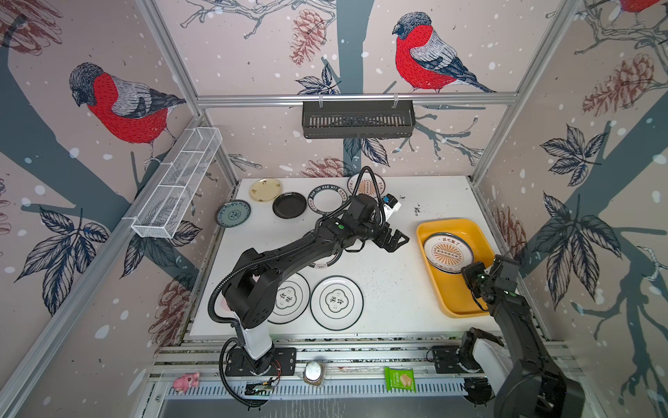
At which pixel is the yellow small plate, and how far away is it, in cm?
(262, 189), 118.6 cm
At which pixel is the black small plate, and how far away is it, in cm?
(287, 205), 111.4 cm
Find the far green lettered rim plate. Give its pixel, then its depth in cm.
(324, 199), 114.1 cm
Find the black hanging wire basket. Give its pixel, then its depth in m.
(320, 120), 0.955 m
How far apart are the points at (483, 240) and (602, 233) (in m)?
0.33
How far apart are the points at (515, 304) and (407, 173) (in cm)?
76.6
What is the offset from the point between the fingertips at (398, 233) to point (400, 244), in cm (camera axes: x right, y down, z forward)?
-0.8, 2.3, -5.9
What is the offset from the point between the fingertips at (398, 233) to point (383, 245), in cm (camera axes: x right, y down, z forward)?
-6.3, 2.2, -8.8
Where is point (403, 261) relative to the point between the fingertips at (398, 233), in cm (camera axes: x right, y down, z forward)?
5.2, 12.4, 15.1
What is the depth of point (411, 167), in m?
1.22
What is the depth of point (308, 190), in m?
1.19
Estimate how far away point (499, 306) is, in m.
0.59
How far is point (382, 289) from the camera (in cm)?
88.7
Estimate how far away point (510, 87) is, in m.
0.92
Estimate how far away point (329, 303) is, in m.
0.85
